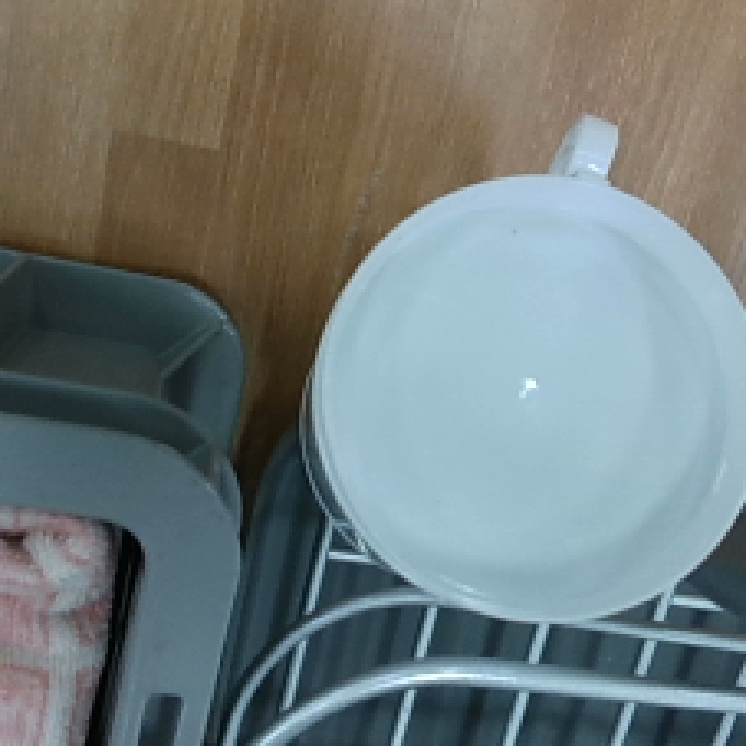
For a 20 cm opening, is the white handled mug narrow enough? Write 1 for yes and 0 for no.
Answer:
1
